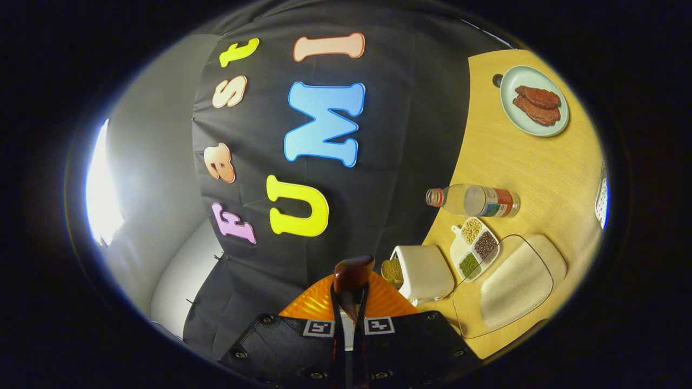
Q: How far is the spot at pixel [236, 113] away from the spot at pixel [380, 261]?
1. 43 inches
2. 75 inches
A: 1
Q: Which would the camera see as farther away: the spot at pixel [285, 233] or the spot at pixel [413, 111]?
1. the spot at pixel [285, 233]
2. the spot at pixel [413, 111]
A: 1
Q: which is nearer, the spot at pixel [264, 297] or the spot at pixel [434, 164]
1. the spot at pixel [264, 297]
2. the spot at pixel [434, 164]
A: 2
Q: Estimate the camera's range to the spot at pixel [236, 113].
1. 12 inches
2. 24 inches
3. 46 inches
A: 2
